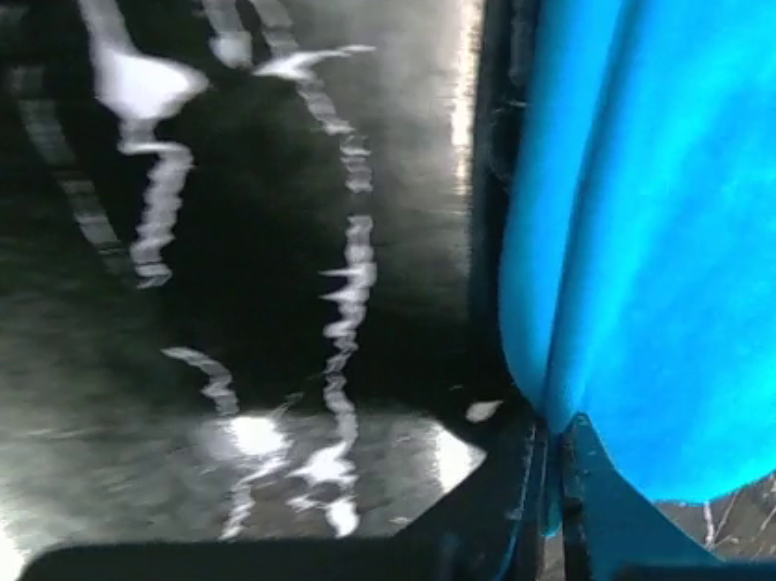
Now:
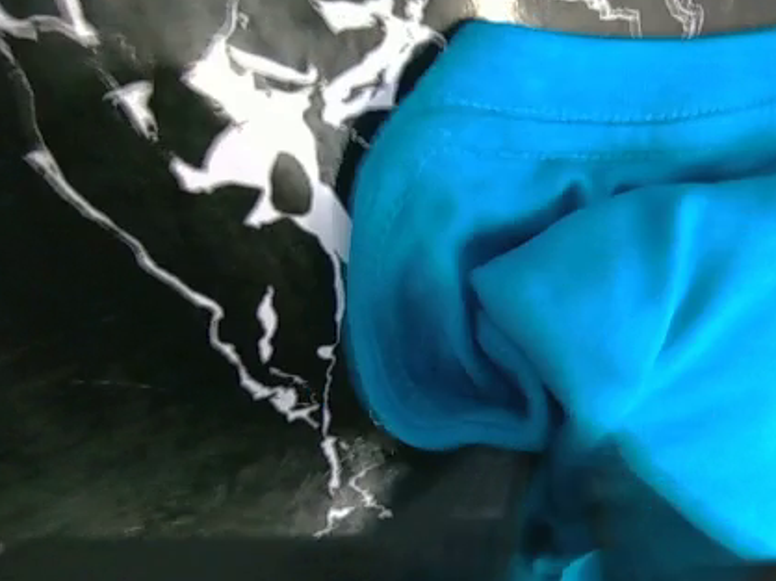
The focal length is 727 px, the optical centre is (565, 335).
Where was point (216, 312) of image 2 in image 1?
moved
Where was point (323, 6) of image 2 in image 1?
out of view
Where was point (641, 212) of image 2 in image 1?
out of view
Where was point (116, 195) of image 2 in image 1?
moved
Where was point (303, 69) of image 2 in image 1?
out of view
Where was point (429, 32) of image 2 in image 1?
out of view
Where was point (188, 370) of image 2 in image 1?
moved
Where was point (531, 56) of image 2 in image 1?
out of view
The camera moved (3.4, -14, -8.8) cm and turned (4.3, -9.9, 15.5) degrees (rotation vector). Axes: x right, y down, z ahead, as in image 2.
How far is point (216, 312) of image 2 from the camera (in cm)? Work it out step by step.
In image 1: it moved, so can't triangulate
Depth: about 11.1 cm
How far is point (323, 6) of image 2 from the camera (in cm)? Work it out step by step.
In image 1: out of view, so can't triangulate
Depth: about 10.3 cm
